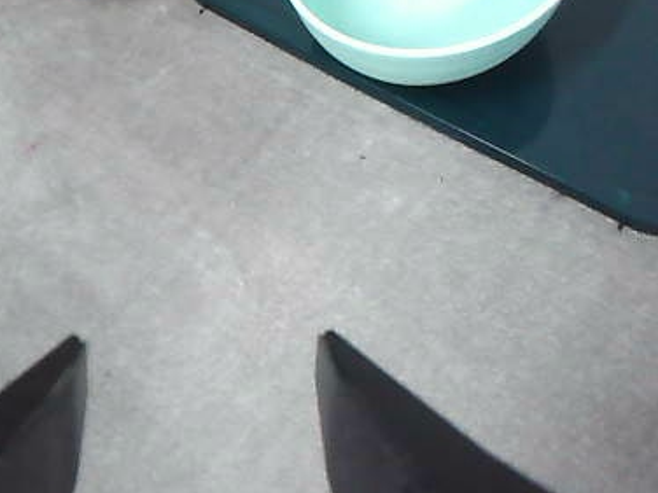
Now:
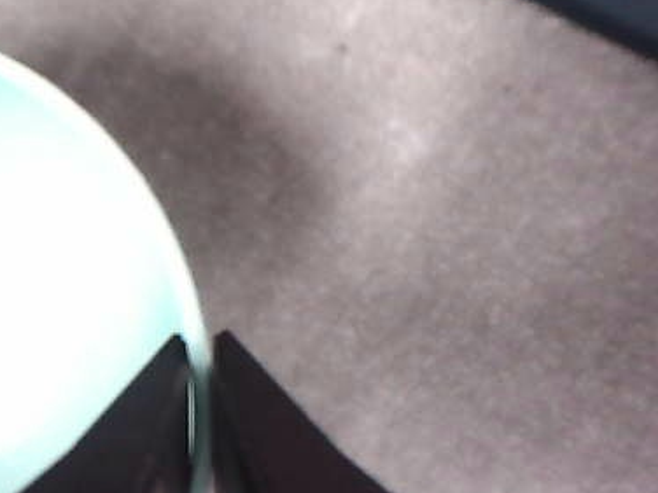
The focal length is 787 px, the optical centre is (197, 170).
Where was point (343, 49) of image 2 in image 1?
[363, 157]
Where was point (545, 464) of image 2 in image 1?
[453, 353]
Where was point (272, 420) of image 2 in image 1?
on the gripper
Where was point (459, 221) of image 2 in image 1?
[415, 237]
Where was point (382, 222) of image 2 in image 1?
[377, 237]
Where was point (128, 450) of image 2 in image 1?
on the gripper
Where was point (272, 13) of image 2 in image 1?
[329, 140]
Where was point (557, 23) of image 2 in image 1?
[466, 150]
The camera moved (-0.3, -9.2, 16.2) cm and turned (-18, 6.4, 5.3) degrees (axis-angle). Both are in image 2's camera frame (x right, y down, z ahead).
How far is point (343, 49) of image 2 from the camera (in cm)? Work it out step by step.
In image 1: (363, 157)
Lens distortion: small
Corrected for the turn = (363, 157) rotated by (18, -6.4, -5.3) degrees = (266, -110)
Shift in y = -110 - 49 = -159 px
Pixels from centre = -110 - 170 = -280 px
Depth = (focal length × move down - pixels from centre × move ahead) / shift = (787 × (-9.2) - (-280) × 16.2) / (-159) = (-7240.4 - (-4536)) / (-159) = -2704.4 / (-159) = 17.0 cm
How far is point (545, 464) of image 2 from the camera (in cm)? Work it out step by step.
In image 1: (453, 353)
Lens distortion: small
Corrected for the turn = (453, 353) rotated by (18, -6.4, -5.3) degrees = (358, 82)
Shift in y = 82 - 464 = -382 px
Pixels from centre = 82 - 170 = -88 px
Depth = (focal length × move down - pixels from centre × move ahead) / shift = (787 × (-9.2) - (-88) × 16.2) / (-382) = (-7240.4 - (-1425.6)) / (-382) = -5814.8 / (-382) = 15.2 cm
